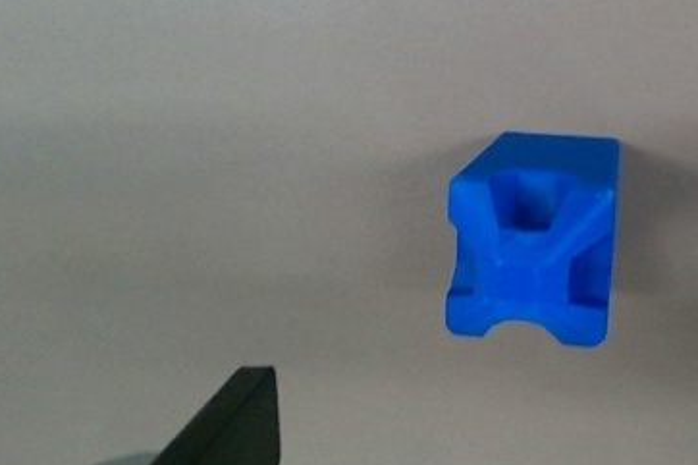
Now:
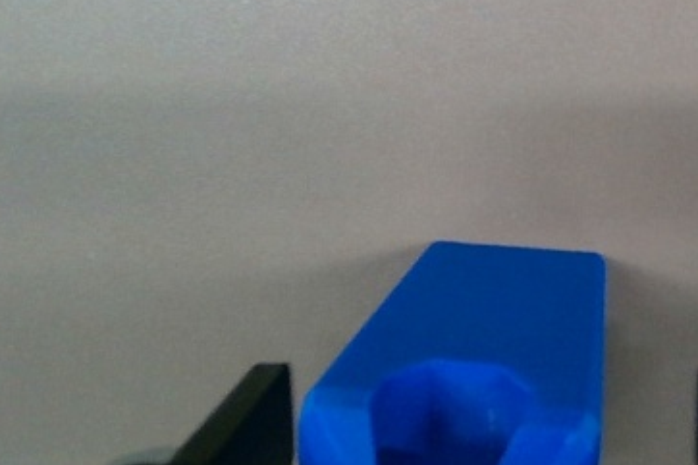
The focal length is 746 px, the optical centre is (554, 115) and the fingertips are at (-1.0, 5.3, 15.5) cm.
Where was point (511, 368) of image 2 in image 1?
[565, 172]
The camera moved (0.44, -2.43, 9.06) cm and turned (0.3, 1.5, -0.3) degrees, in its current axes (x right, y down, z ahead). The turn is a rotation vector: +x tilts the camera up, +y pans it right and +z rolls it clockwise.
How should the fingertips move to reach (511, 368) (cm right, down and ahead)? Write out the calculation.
Same point in image 1: (565, 172)
Lens distortion: small
Corrected for the turn = (565, 172) rotated by (-0.3, -1.5, 0.3) degrees = (545, 176)
Disparity in y = 176 - 368 = -192 px
Pixels from centre = 176 - 115 = 61 px
Depth = (focal length * move down - pixels from centre * move ahead) / disparity = (746 * (-2.43) - 61 * 9.06) / (-192) = (-1812.78 - 552.66) / (-192) = -2365.44 / (-192) = 12.3 cm
Right of the camera = (x - centre x) * depth / focal length = (511 - 554) * 12.3 / 746 = -0.7 cm
Down from the camera = (y - centre y) * depth / focal length = (368 - 115) * 12.3 / 746 = 4.2 cm
From the fingertips = (right, down, depth) - fingertips = (-0.7, 4.2, 12.3) - (-1.0, 5.3, 15.5) = (0.3, -1.1, -3.2) cm
Between the fingers? maybe
